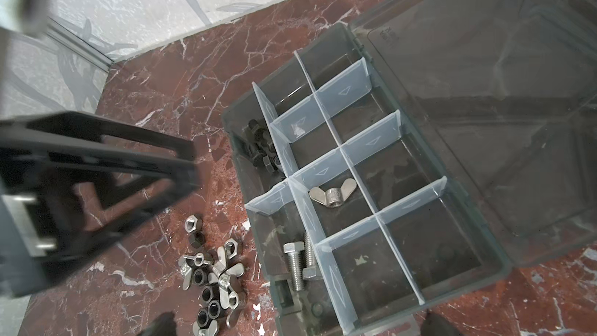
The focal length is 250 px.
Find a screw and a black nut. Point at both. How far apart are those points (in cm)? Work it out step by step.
Screw: pixel (291, 247), depth ≈ 27.8 cm
Black nut: pixel (196, 240), depth ≈ 35.5 cm
Difference in the image plane ≈ 13.8 cm
Depth difference = 35.5 - 27.8 = 7.7 cm
Distance = sqrt(difference in the image plane^2 + depth difference^2) = sqrt(13.8^2 + 7.7^2) = 15.8 cm
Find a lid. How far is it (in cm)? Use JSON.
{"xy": [514, 57], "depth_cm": 25.6}
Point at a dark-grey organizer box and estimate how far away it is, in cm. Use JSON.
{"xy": [478, 97], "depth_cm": 26.1}
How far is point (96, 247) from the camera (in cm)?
12.4
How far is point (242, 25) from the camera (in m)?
0.473
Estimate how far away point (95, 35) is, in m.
0.642
